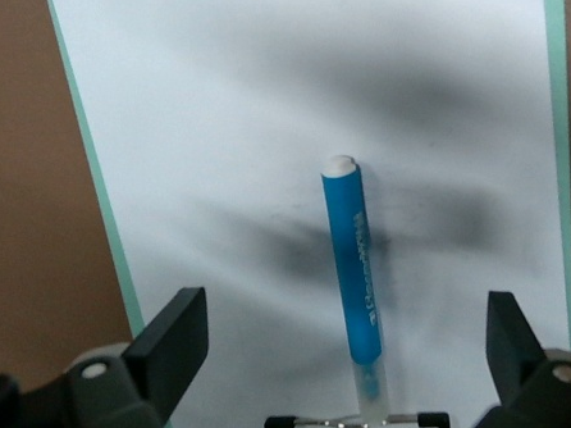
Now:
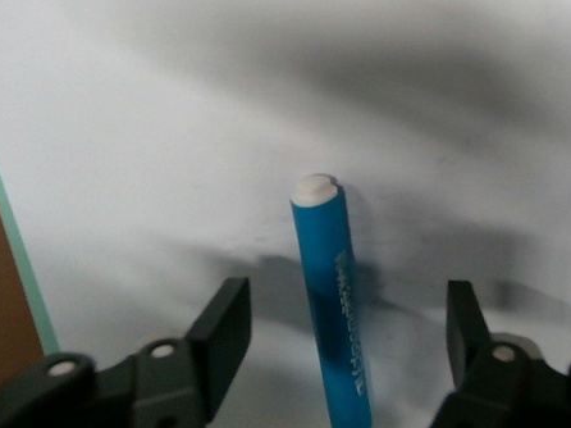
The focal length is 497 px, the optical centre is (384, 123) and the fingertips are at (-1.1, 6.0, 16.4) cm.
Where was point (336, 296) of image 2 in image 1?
[355, 246]
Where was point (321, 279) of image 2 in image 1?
[344, 234]
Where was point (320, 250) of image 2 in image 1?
[343, 211]
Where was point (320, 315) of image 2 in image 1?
[343, 261]
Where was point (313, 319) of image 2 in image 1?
[336, 267]
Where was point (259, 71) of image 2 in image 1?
[292, 79]
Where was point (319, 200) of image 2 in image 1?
[342, 173]
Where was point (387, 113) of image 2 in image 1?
[390, 110]
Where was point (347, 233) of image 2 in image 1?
[363, 200]
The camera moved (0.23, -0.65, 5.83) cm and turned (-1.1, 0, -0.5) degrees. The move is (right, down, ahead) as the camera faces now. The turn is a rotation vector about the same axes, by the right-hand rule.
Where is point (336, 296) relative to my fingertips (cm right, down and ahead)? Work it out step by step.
Match in image 1: (355, 246)
Lens distortion: small
Corrected for the turn = (355, 246) rotated by (1.1, 0, 0.5) degrees = (354, 236)
Disparity in y = 236 - 296 = -60 px
Pixels from centre = 236 - 123 = 113 px
Depth = (focal length * move down - pixels from centre * move ahead) / disparity = (497 * (-0.65) - 113 * 5.83) / (-60) = (-323.05 - 658.79) / (-60) = -981.84 / (-60) = 16.4 cm
Right of the camera = (x - centre x) * depth / focal length = (336 - 384) * 16.4 / 497 = -1.6 cm
Down from the camera = (y - centre y) * depth / focal length = (296 - 123) * 16.4 / 497 = 5.7 cm
From the fingertips = (right, down, depth) - fingertips = (-1.6, 5.7, 16.4) - (-1.1, 6.0, 16.4) = (-0.5, -0.3, 0.0) cm
Between the fingers? yes
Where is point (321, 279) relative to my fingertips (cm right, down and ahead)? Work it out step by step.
Match in image 1: (344, 234)
Lens distortion: small
Corrected for the turn = (344, 234) rotated by (1.1, 0, 0.5) degrees = (343, 224)
Disparity in y = 224 - 279 = -55 px
Pixels from centre = 224 - 123 = 101 px
Depth = (focal length * move down - pixels from centre * move ahead) / disparity = (497 * (-0.65) - 101 * 5.83) / (-55) = (-323.05 - 588.83) / (-55) = -911.88 / (-55) = 16.6 cm
Right of the camera = (x - centre x) * depth / focal length = (321 - 384) * 16.6 / 497 = -2.1 cm
Down from the camera = (y - centre y) * depth / focal length = (279 - 123) * 16.6 / 497 = 5.2 cm
From the fingertips = (right, down, depth) - fingertips = (-2.1, 5.2, 16.6) - (-1.1, 6.0, 16.4) = (-1.0, -0.8, 0.2) cm
Between the fingers? yes
